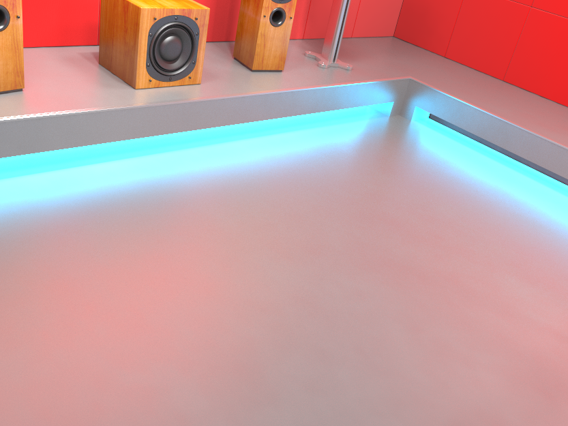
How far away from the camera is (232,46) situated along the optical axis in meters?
3.65

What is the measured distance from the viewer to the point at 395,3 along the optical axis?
4.62 metres

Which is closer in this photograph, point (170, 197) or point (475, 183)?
point (170, 197)

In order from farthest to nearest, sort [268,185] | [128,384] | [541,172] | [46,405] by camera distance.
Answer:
[541,172] → [268,185] → [128,384] → [46,405]

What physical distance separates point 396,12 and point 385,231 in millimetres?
2704

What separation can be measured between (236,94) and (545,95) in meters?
2.25

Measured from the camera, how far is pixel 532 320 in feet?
7.18

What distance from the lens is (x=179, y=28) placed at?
8.95 feet

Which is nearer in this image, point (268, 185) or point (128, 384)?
point (128, 384)

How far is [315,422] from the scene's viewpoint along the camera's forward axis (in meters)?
1.58

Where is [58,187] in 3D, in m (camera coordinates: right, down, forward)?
(-0.88, -0.10, 2.36)

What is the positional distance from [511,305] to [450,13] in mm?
2815

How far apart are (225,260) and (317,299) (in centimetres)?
36

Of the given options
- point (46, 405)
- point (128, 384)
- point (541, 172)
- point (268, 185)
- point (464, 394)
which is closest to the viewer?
point (46, 405)

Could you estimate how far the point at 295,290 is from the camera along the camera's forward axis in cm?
207

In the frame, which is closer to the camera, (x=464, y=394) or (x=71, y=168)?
(x=464, y=394)

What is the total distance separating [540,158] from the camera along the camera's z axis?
330 cm

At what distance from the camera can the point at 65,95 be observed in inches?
99.3

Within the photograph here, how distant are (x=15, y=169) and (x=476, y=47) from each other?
324cm

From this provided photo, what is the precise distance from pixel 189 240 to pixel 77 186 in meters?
0.55

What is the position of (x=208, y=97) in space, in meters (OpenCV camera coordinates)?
(-0.35, -0.54, 2.82)

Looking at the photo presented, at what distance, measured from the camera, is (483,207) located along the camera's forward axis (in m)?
2.95

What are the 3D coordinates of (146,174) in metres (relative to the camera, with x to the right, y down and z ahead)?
(-0.59, -0.17, 2.59)
